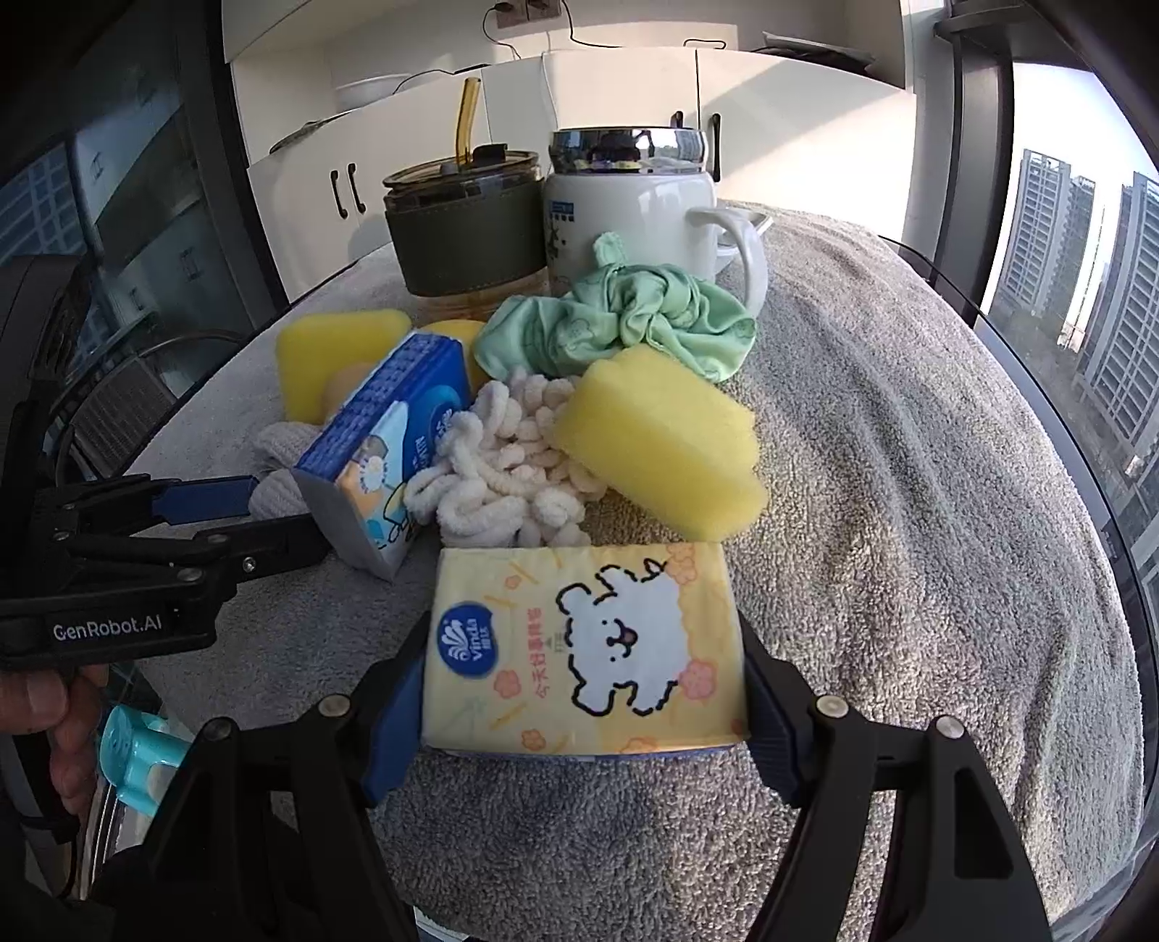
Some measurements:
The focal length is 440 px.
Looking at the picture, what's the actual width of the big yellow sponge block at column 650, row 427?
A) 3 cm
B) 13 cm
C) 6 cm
C
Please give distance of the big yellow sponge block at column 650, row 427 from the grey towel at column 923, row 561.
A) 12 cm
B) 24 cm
A
